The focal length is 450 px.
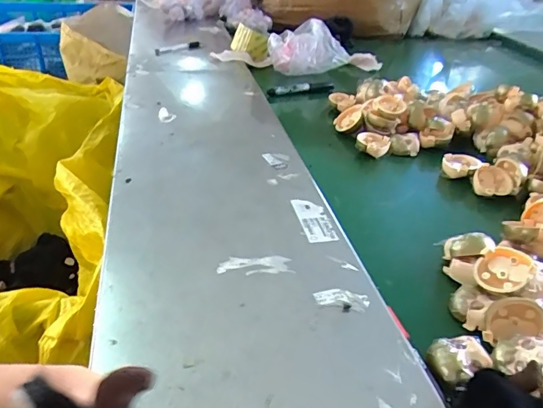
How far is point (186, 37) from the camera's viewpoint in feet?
3.771

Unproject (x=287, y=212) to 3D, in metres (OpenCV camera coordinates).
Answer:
(0.018, 0.010, 0.502)

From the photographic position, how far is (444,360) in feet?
1.185

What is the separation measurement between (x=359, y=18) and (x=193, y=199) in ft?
3.637

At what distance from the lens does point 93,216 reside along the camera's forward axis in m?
0.605

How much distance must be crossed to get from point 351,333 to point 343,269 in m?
0.077

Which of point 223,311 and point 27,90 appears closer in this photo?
point 223,311

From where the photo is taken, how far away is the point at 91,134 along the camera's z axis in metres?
0.998

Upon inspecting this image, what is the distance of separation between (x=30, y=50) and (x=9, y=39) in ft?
0.254

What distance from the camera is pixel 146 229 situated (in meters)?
0.477

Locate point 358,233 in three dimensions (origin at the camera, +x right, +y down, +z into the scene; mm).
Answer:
(101, 34, 523)

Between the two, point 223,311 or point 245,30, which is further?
point 245,30

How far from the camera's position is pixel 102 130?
0.997m

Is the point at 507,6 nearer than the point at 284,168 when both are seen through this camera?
No

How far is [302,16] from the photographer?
3.880 ft

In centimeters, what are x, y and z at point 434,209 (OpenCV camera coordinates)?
(20.4, 0.7, 56.4)

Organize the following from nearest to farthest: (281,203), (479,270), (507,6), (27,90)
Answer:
1. (479,270)
2. (281,203)
3. (27,90)
4. (507,6)

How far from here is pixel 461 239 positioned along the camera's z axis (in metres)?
0.467

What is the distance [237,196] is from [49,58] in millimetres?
1541

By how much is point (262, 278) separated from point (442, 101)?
1.705 ft

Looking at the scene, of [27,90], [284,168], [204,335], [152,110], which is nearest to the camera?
[204,335]

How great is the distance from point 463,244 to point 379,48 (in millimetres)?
985

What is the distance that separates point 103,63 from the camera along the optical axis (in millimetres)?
1221
